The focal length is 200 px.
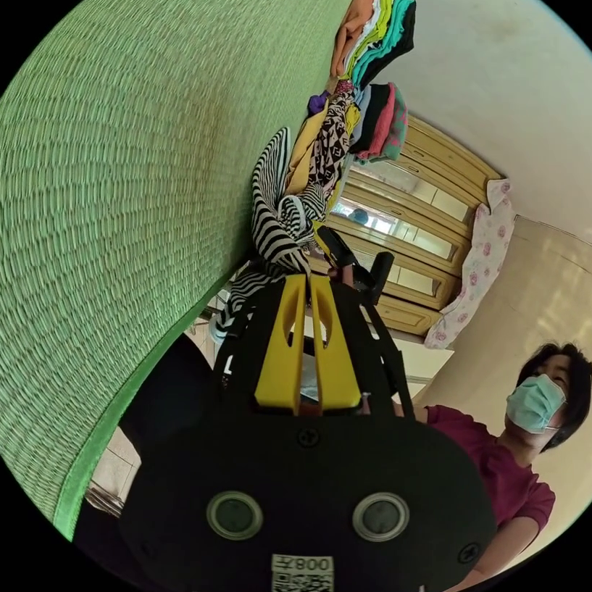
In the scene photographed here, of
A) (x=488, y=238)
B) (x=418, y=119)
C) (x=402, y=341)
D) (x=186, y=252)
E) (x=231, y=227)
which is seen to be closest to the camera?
(x=186, y=252)

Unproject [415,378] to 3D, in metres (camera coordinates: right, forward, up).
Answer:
(1.154, 1.689, -0.828)

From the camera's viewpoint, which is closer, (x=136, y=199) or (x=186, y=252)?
(x=136, y=199)

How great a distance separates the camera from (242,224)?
0.696 ft

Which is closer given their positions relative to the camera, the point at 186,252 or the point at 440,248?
the point at 186,252

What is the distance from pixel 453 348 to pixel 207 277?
206.6 cm

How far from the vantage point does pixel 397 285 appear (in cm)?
133.3

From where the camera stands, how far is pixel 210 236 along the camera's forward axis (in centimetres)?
14.6

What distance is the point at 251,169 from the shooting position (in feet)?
0.60

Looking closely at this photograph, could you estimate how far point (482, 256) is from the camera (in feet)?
3.41

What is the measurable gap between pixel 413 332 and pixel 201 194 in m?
1.76

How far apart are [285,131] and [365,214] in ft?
3.56

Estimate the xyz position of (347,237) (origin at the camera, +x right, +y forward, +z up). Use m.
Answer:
(0.335, 1.267, 0.384)

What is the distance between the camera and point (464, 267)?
3.631ft

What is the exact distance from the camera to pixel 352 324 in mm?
87

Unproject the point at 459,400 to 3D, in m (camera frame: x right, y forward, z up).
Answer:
(1.540, 1.411, -1.041)

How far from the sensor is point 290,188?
38.9 centimetres

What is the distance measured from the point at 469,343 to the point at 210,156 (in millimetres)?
2275

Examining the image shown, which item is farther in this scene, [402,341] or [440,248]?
[402,341]

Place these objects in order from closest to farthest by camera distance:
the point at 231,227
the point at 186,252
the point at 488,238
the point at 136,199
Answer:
1. the point at 136,199
2. the point at 186,252
3. the point at 231,227
4. the point at 488,238

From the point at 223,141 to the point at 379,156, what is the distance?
95.4cm

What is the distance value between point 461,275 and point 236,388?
67.30 inches

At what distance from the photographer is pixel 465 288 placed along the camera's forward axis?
114.1 centimetres
